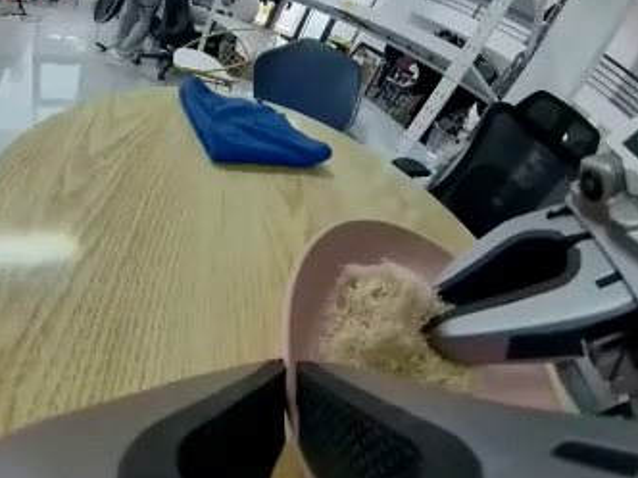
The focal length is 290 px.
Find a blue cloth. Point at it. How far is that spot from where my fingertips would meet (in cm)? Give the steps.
Where the fingertips would meet: pixel (305, 354), depth ≈ 11.0 cm
Blue cloth: pixel (239, 129), depth ≈ 29.3 cm
Forward = object depth - fingertip depth = 29.3 - 11.0 = 18.3 cm
Right of the fingertips ≈ -5.6 cm
Down from the fingertips ≈ -14.8 cm
Total distance = sqrt(forward^2 + right^2 + down^2) = sqrt(18.3^2 + (-5.6)^2 + (-14.8)^2) = 24.2 cm
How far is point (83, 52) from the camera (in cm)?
211.7
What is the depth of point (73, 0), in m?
3.02
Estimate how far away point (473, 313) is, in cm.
12.7
